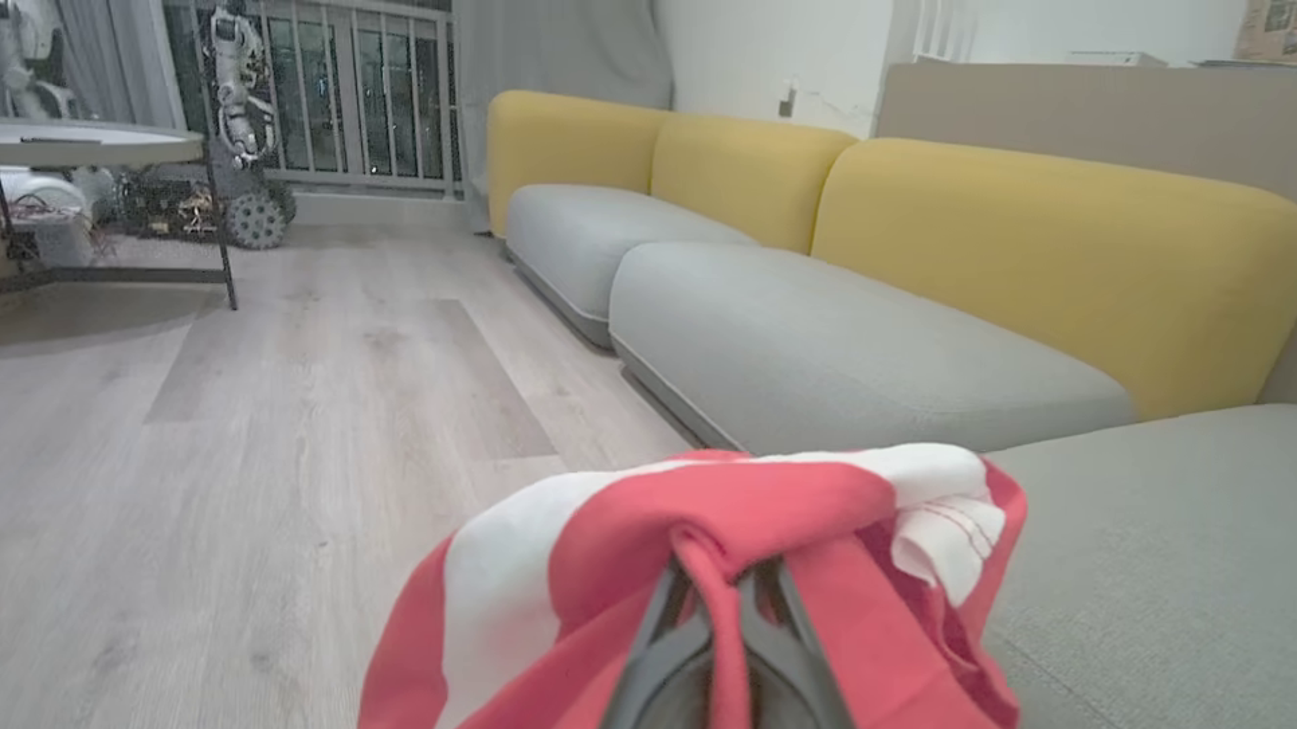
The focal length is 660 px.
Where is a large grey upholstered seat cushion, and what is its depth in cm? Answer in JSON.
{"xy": [818, 360], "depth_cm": 106.0}
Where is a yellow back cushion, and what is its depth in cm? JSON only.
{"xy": [1140, 266], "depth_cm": 115.8}
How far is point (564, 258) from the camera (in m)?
2.006
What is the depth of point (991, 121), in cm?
175.6
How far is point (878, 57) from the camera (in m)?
2.088
